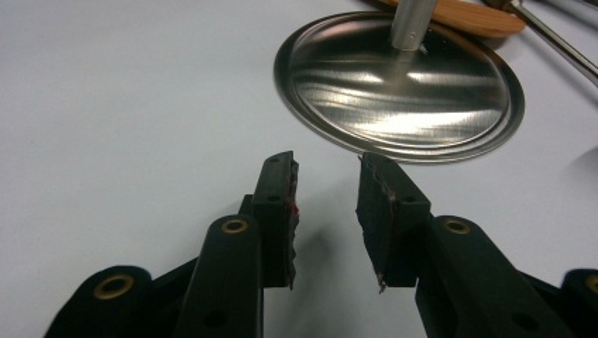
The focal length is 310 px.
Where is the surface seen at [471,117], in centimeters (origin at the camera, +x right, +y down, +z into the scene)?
(9.2, -2.8, 16.2)

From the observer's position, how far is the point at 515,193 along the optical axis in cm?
13.8

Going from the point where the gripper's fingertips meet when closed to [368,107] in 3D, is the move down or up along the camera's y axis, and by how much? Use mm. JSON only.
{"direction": "up", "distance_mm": 35}

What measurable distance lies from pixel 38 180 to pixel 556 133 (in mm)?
257

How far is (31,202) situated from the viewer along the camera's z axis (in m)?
0.130

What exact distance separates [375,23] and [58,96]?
0.657 feet

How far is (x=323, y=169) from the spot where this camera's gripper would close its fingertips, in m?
0.032

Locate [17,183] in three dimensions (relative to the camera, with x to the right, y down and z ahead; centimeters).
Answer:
(-12.5, 0.6, 13.5)

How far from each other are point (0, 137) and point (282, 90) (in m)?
0.144

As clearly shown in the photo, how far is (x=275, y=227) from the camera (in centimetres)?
7.1

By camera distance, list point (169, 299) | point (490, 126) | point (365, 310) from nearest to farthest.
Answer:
point (169, 299) → point (365, 310) → point (490, 126)

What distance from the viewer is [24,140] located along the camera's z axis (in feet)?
0.495

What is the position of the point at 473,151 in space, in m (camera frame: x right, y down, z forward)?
(0.085, -0.009, 0.150)

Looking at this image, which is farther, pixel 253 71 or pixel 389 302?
pixel 253 71

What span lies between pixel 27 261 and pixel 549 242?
0.669 ft

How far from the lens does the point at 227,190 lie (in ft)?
0.443

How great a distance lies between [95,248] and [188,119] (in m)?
0.076

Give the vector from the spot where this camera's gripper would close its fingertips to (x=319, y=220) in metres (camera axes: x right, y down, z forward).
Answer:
(-0.001, 0.019, 0.016)

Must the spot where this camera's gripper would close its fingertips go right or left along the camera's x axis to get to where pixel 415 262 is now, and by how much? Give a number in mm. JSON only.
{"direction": "right", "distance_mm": 18}

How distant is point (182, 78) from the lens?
7.22 inches

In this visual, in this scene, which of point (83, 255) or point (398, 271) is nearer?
point (398, 271)

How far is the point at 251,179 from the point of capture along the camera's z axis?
5.48 inches

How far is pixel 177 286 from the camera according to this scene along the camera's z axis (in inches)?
2.43

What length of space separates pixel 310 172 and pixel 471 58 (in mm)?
132

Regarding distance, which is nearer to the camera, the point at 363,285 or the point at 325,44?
the point at 363,285

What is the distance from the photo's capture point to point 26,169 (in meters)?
0.140

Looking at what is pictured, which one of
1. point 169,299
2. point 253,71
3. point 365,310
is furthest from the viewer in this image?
point 253,71
